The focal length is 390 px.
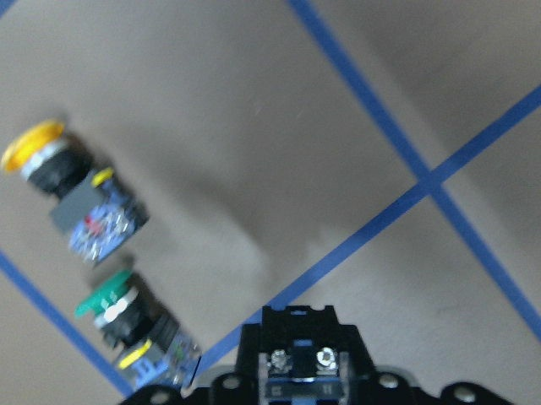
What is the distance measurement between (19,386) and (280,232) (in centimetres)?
21.3

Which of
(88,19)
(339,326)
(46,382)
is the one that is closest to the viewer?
(339,326)

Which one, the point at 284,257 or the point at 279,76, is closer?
the point at 279,76

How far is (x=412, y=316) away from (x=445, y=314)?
2.1cm

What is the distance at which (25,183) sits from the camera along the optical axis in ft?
0.791

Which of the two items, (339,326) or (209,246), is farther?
(209,246)

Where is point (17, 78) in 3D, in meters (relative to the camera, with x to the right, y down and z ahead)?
(-0.151, -0.073, 0.229)

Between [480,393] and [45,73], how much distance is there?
259mm

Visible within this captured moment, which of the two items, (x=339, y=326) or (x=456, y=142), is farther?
(x=456, y=142)

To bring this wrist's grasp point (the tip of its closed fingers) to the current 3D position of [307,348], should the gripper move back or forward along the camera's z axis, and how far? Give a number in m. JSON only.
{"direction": "back", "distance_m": 0.030}

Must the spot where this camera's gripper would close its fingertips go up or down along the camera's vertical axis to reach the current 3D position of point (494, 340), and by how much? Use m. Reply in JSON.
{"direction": "down", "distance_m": 0.033}

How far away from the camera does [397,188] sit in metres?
0.238

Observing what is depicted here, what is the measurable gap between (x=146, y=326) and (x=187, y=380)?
40mm

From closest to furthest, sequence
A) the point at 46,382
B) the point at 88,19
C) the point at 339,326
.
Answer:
the point at 339,326 < the point at 88,19 < the point at 46,382

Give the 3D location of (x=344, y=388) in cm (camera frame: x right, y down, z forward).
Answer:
(2.3, 6.0, 12.6)

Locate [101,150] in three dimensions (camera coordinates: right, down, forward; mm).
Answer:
(-105, -31, 236)

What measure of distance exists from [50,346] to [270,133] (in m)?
0.205

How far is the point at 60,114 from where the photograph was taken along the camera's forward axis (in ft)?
0.762

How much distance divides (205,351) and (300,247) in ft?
0.312

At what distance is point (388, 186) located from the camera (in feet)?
0.781

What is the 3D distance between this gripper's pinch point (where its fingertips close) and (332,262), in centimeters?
9.3

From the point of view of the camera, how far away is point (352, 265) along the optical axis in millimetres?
248

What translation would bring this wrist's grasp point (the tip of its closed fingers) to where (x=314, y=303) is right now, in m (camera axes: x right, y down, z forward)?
(0.014, 0.007, 0.093)

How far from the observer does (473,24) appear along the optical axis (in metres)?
0.219

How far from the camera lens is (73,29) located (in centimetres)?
22.3

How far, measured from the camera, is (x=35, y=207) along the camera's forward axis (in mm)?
244

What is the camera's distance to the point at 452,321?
0.836ft
